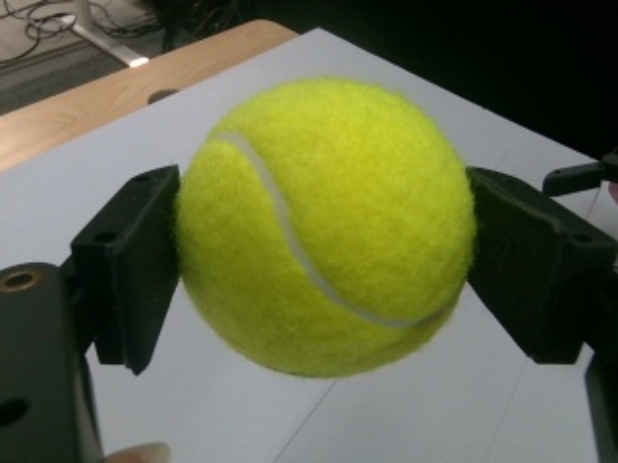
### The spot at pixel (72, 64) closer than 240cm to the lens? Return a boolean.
true

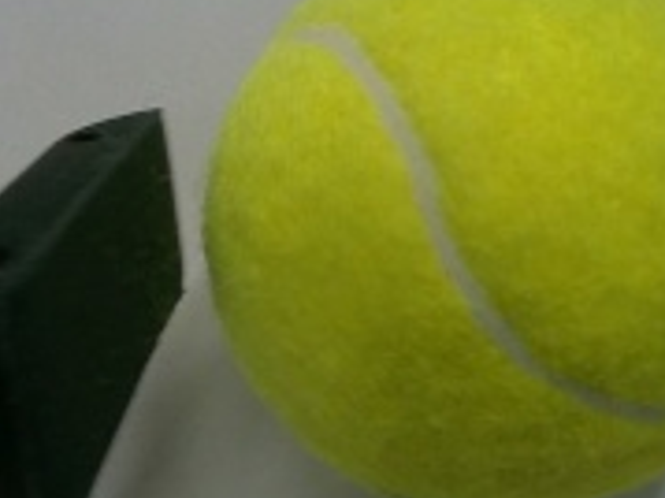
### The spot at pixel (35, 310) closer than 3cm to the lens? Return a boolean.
false

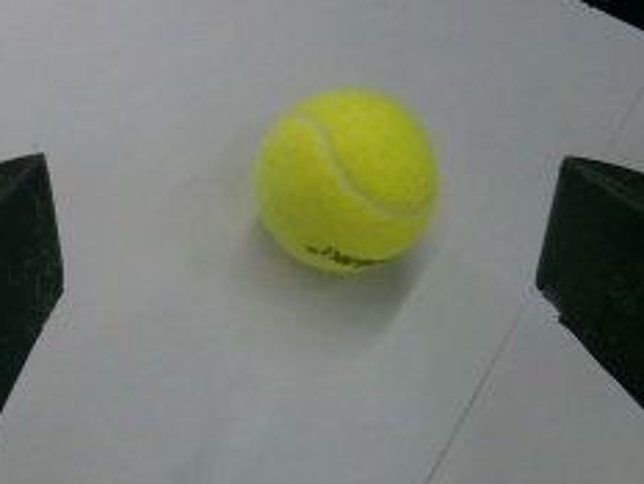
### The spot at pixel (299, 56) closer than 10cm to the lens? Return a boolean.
false

